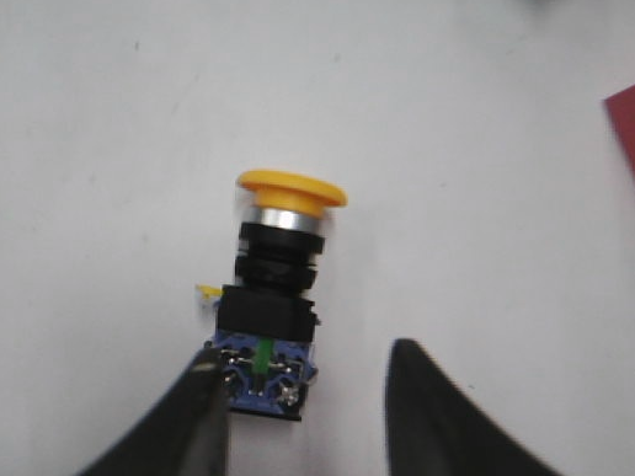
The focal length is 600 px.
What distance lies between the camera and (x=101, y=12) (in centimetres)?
21.4

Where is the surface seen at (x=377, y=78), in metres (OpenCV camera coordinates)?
(0.023, -0.061, 0.230)

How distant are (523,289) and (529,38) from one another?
9.8cm

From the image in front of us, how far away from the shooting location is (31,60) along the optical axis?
0.684 feet

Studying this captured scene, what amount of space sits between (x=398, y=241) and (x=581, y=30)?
11.4 cm

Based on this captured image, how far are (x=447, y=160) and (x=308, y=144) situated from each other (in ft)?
0.177

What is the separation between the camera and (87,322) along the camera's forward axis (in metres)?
0.206

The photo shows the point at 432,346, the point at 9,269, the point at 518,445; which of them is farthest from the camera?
the point at 432,346

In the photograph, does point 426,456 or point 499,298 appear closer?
point 426,456

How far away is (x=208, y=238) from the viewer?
8.49 inches

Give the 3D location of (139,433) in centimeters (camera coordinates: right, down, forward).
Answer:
(-2.8, 3.1, 9.6)

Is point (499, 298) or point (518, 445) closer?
point (518, 445)

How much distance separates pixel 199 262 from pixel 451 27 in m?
0.131

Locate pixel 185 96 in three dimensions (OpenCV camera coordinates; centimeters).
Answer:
(-4.8, -5.1, 21.8)

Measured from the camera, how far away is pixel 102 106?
0.212 metres

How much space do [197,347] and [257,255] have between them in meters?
0.048

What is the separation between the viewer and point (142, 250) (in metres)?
0.211

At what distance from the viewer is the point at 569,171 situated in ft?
0.789

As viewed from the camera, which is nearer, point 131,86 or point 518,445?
point 518,445

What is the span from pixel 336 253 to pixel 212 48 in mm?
88

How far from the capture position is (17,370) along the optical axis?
200 mm

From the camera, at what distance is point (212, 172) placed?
21.8 centimetres

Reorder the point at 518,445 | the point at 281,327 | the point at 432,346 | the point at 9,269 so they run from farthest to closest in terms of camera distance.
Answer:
1. the point at 432,346
2. the point at 9,269
3. the point at 281,327
4. the point at 518,445
